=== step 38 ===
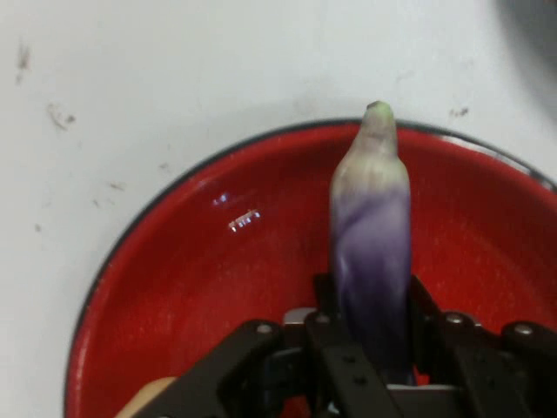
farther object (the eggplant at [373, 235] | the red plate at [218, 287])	The red plate.
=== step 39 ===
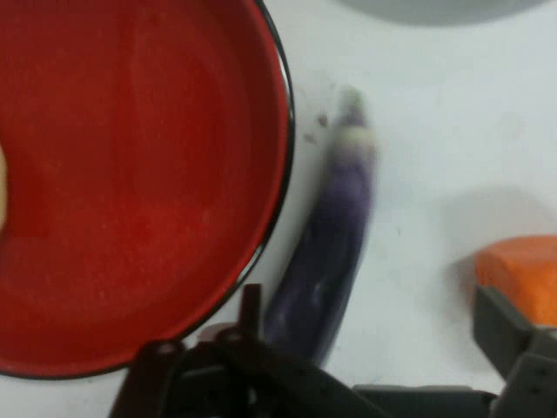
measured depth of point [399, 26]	11 in.
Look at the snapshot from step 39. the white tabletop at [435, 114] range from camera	11 in.
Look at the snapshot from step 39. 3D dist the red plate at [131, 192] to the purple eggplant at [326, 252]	4 in.
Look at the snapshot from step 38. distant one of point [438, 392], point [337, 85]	Point [337, 85].
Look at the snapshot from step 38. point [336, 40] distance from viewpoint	10 in.
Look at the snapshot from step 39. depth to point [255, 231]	11 in.
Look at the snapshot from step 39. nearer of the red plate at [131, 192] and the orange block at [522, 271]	The orange block.
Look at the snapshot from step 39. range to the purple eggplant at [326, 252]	11 in.
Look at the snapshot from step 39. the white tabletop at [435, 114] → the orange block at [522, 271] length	4 in.
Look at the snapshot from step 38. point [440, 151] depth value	9 in.
